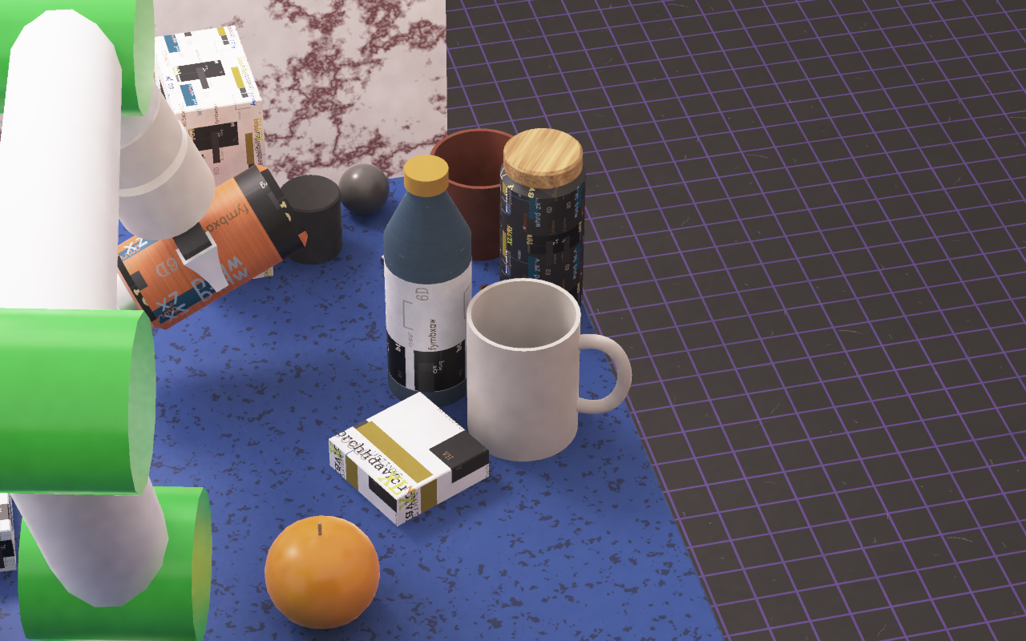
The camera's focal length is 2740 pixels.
Is the cylinder near (317,216) less than 4 m out from the lens?
Options: No | Yes
Answer: Yes
Is the box near (409,458) less than 0.8 m out from the lens?
Options: No | Yes
Answer: No
Is the jar near (240,239) less than 1 m out from the lens?
Options: Yes | No
Answer: No
Is the ball near (363,188) less than 4 m out from the lens?
Options: Yes | No
Answer: Yes
Is the surface at (129,303) less than 3 m out from the lens?
Options: No | Yes
Answer: Yes
Is the surface at (559,368) less than 1.2 m out from the lens?
Options: Yes | No
Answer: No
